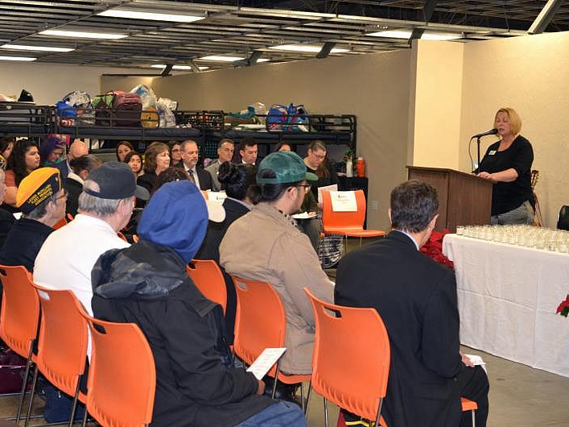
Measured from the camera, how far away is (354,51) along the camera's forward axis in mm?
17643

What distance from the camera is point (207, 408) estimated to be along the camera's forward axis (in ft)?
8.20

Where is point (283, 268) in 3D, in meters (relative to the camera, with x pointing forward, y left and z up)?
(3.47, 0.00, -0.24)

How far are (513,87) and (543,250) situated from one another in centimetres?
492

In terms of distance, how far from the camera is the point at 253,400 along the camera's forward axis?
2618mm

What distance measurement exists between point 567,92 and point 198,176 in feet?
13.8

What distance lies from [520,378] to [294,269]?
2.29 m

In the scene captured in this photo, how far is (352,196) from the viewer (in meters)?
8.71

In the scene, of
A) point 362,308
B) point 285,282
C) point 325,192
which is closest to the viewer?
point 362,308

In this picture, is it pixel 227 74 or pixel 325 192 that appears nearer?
pixel 325 192

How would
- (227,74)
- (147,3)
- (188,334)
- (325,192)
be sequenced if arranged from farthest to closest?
1. (227,74)
2. (147,3)
3. (325,192)
4. (188,334)

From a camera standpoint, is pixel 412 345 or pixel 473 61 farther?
pixel 473 61

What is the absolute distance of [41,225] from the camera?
13.1 feet

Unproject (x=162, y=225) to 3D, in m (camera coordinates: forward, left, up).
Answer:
(2.54, 0.39, -0.04)

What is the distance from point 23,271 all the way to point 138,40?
41.4ft

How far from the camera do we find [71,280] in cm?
328

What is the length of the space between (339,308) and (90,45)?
14.7 meters

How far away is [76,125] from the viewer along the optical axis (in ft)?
30.7

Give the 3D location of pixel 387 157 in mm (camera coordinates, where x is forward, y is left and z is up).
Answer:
(11721, -1539, 836)

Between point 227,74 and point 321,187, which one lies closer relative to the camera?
point 321,187

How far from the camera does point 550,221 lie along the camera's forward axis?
29.9 feet

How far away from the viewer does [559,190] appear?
8.90 m

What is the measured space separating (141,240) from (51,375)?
110cm
